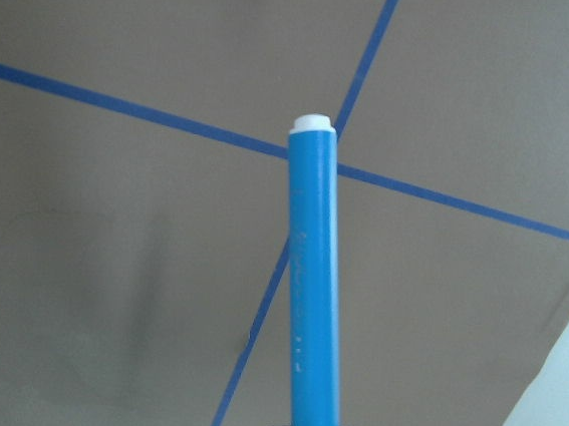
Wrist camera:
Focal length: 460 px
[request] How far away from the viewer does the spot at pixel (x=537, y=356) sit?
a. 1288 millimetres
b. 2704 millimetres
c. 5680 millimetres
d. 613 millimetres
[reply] d
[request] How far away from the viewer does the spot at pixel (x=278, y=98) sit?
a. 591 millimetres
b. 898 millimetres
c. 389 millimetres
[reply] c
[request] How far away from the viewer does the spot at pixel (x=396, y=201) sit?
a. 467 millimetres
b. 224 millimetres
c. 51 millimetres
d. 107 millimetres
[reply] a
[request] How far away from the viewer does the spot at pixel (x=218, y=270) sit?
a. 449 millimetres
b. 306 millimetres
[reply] a
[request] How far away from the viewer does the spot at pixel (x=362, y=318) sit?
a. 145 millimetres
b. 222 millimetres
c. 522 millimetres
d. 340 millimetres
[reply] c
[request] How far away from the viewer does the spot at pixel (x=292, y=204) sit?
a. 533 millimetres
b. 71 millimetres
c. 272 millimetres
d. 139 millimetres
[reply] d
